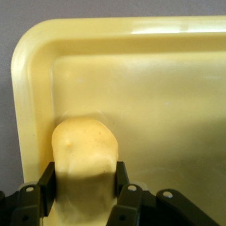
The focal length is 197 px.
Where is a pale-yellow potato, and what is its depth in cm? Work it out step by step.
Location: (85, 147)
Endpoints: (55, 172), (116, 167)
Apparent span = √((116 − 55)² + (172 − 167)²) = 61 px
Actual span ≈ 4.5 cm
Depth = focal length × actual span ÷ apparent span = 197 × 4.5 ÷ 61 = 14.5 cm
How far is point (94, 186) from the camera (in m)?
0.14
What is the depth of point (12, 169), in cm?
19.3
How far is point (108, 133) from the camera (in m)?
0.16
